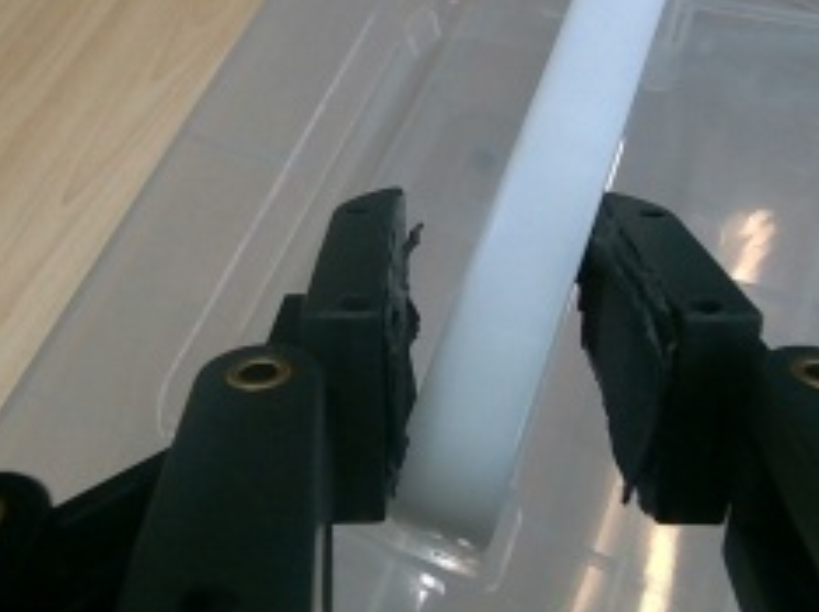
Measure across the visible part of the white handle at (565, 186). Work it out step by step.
Physical size: about 1.3 cm
Opposite edges: (508, 168), (601, 198)
Apparent size = sqrt((601 - 508)^2 + (198 - 168)^2) = 98 px
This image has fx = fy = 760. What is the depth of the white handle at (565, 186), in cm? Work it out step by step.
Distance from the camera = focal length * physical size / apparent size = 760 * 1.3 / 98 = 10.1 cm
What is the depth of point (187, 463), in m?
0.064
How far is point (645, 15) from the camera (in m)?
0.117
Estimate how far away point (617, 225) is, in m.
0.102
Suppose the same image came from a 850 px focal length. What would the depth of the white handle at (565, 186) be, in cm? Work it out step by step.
Distance from the camera = focal length * physical size / apparent size = 850 * 1.3 / 98 = 11.3 cm
